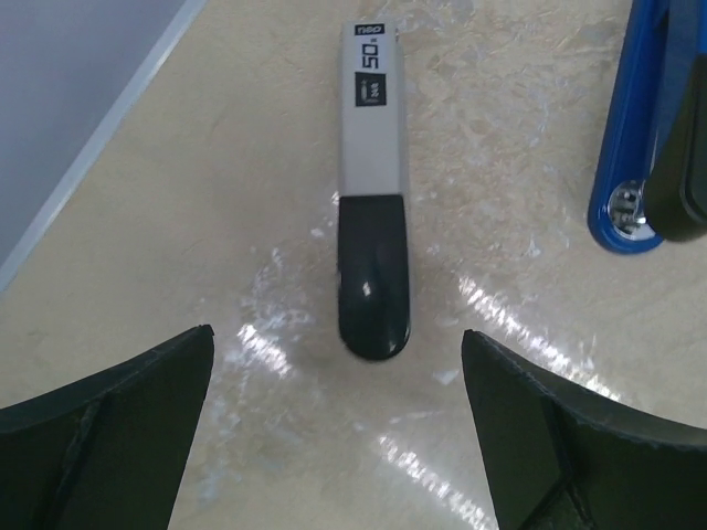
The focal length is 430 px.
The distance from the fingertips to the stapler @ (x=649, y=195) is 13.6 cm.
